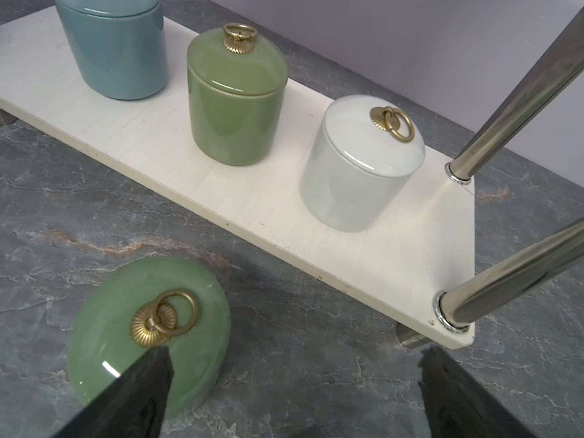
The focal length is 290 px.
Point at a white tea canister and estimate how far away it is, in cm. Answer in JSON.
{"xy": [369, 149], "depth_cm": 18.8}
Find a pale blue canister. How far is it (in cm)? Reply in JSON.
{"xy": [109, 7], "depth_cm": 21.1}
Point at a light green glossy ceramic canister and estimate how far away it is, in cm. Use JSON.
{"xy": [166, 287], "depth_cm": 16.4}
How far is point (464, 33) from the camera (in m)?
0.436
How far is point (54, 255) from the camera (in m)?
0.247
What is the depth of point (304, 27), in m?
0.520
